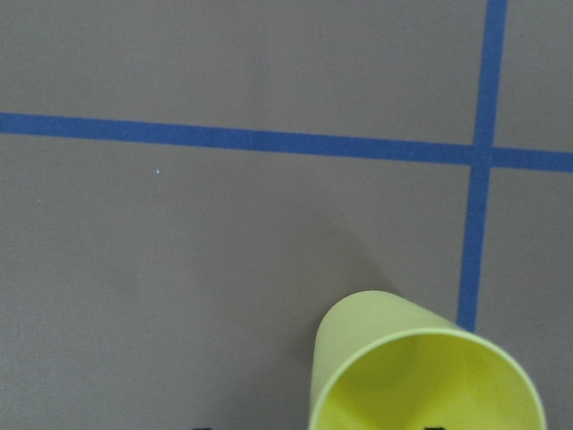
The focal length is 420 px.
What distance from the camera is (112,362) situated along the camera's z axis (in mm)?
212

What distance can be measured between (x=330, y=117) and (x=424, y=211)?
0.217 feet

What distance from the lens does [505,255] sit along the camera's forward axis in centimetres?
21.1

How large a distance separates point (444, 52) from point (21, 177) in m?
0.21

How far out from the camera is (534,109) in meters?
0.20

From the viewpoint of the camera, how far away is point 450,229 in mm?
209

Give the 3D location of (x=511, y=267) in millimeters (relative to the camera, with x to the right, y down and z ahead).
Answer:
(114, 25, 211)

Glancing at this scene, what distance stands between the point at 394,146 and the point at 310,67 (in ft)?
0.18

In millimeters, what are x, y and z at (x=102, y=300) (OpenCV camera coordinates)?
(-93, 42, 209)

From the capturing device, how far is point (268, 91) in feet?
0.66

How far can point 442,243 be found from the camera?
20.9 centimetres

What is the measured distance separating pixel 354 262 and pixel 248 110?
0.301 ft

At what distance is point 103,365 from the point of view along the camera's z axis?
0.696 ft

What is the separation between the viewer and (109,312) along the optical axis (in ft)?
0.69

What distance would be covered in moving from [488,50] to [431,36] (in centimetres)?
2.9

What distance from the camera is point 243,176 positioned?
205mm

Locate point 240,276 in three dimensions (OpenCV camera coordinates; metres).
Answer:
(-0.023, 0.030, 0.209)

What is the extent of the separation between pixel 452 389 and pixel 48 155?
0.721 ft
